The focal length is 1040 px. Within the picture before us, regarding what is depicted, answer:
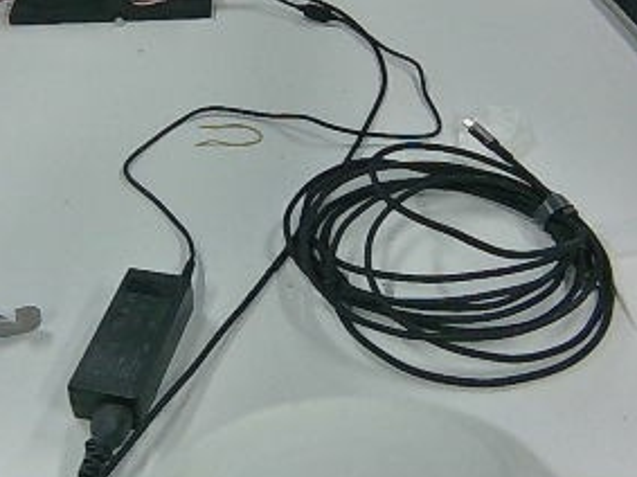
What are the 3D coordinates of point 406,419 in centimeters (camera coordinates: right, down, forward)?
(1.2, 2.5, 14.9)

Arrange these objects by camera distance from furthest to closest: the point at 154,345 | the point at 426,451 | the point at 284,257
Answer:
the point at 284,257 → the point at 154,345 → the point at 426,451

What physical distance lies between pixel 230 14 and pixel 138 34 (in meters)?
0.093

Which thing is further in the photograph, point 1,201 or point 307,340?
point 1,201

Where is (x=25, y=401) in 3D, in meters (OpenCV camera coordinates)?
(-0.180, 0.100, 0.641)

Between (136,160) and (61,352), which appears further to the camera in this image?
(136,160)

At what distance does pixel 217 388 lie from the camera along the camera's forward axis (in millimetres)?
652

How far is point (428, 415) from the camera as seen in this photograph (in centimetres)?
15.0

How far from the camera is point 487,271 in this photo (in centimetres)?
68.9

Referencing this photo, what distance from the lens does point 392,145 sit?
2.748 ft

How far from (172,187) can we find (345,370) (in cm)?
22.3

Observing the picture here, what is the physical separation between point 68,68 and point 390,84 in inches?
11.46

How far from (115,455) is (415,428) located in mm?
481

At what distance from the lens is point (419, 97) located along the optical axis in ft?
2.915

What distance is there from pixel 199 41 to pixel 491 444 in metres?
0.857

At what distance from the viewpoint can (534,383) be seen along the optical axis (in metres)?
0.655

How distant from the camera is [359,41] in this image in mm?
957

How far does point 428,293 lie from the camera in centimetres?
70.8

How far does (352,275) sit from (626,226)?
0.207 meters

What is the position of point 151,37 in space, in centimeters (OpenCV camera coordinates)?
(-15.7, -19.0, 97.0)

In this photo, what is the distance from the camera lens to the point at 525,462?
0.138m

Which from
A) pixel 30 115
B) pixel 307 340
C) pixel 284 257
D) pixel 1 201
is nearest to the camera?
pixel 307 340

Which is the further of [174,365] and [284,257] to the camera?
[284,257]
